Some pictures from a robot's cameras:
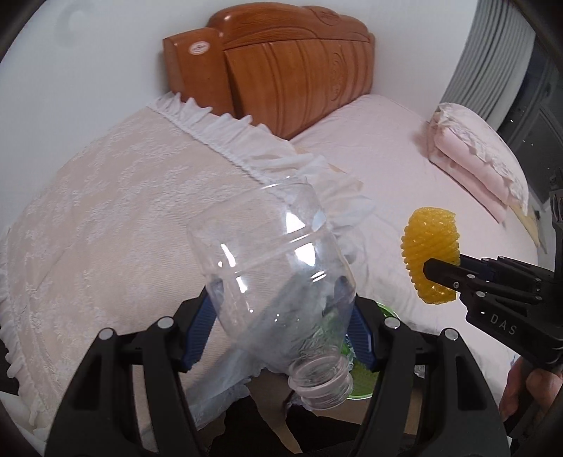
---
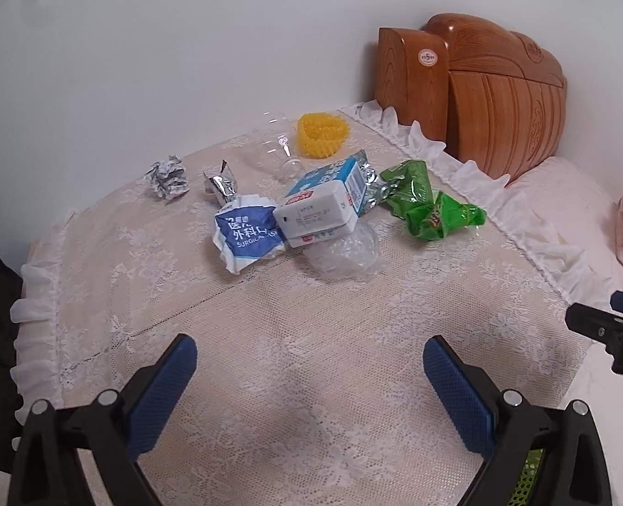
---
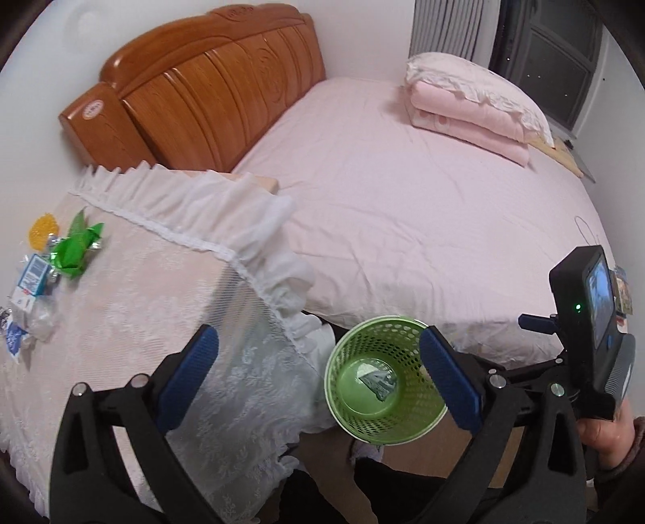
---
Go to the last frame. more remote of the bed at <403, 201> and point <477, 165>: point <477, 165>
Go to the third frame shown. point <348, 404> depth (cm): 60.6
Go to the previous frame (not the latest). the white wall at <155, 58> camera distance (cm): 28.7
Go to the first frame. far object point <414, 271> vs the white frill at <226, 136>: white frill at <226, 136>
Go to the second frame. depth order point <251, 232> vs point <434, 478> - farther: point <251, 232>
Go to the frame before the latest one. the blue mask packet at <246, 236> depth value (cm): 24.3
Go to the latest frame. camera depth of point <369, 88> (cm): 119.0
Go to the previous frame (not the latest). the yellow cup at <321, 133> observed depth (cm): 39.0
